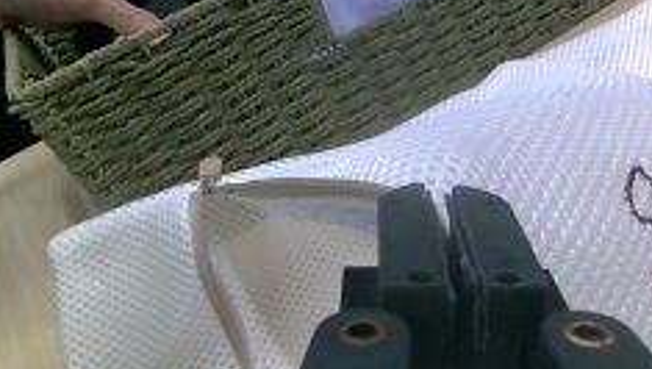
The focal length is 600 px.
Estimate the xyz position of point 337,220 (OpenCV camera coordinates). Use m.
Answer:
(0.004, 0.010, 0.172)

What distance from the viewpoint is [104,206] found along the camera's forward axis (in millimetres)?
313

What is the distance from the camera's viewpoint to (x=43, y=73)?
0.385m

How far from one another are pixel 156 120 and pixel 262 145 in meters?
0.056

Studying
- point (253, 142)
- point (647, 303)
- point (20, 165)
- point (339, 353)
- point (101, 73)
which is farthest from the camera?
point (20, 165)

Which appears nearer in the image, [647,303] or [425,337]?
[425,337]

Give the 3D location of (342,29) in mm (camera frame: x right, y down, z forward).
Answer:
(10, -85, 332)

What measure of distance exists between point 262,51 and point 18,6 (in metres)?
0.172

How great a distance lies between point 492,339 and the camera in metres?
0.080

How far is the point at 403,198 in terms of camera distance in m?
0.122

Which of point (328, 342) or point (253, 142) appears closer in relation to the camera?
point (328, 342)

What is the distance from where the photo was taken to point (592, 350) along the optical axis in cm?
6.8

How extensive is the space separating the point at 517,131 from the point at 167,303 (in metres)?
0.118

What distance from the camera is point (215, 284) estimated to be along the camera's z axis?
0.175 meters

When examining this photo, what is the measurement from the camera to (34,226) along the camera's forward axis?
43.8 cm

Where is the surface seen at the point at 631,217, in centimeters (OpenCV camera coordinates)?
(9.5, 1.0, 17.8)

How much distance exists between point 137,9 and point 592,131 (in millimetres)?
292

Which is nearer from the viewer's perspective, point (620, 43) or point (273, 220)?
point (273, 220)

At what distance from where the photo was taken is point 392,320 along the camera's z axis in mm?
75

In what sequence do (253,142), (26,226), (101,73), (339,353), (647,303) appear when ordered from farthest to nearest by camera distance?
(26,226) → (253,142) → (101,73) → (647,303) → (339,353)

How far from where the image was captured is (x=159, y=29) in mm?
290

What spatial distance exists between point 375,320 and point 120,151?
0.256 m

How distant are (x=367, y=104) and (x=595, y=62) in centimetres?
13.5
